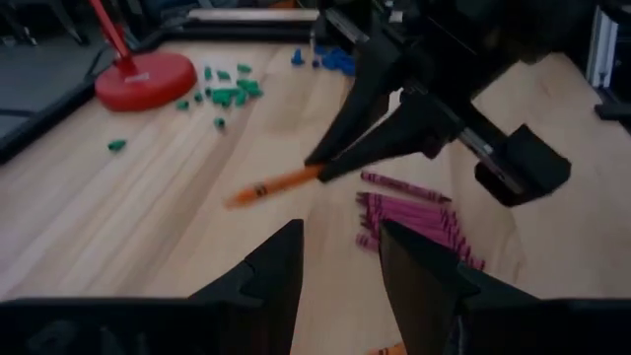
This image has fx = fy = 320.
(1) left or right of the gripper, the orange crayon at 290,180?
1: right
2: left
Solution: 2: left
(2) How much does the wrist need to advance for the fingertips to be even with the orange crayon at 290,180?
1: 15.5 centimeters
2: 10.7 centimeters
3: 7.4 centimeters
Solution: 3: 7.4 centimeters
